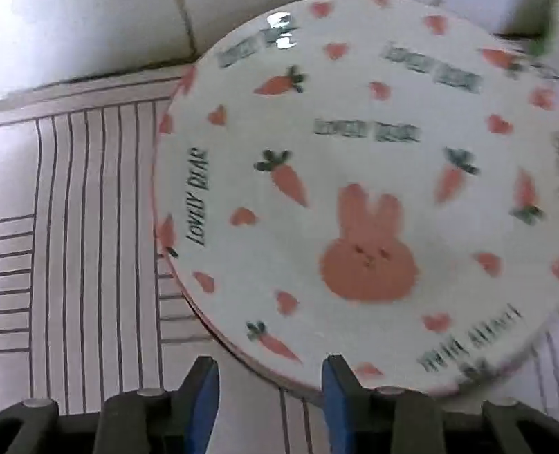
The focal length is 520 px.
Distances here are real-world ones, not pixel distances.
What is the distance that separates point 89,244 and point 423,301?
6.68 inches

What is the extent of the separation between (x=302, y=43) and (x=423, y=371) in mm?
170

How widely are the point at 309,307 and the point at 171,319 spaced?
0.071 meters

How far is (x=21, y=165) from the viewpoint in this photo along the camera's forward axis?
27.9 cm

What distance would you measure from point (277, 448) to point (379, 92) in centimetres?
18.2

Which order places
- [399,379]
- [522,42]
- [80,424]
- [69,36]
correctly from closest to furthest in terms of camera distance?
[80,424] → [399,379] → [69,36] → [522,42]

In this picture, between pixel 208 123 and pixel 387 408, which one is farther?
pixel 208 123

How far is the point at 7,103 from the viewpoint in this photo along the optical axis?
0.972ft

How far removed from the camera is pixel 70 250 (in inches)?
10.22

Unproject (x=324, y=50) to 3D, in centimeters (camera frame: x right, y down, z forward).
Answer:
(2.4, -9.2, 26.0)

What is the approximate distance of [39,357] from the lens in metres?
0.239

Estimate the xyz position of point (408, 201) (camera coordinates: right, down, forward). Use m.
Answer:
(0.060, -0.012, 0.237)

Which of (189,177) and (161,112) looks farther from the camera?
(161,112)

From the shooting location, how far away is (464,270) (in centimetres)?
22.5

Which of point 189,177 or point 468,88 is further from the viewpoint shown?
point 468,88

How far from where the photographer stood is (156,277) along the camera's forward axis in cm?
25.3

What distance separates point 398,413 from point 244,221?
0.496ft

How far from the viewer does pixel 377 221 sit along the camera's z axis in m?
0.234

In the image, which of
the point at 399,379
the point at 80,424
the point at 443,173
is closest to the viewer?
the point at 80,424

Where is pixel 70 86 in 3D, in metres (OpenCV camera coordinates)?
(-0.130, -0.090, 0.299)

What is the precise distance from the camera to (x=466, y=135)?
248 mm

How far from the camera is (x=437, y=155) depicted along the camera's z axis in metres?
0.246

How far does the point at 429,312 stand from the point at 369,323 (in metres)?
0.028
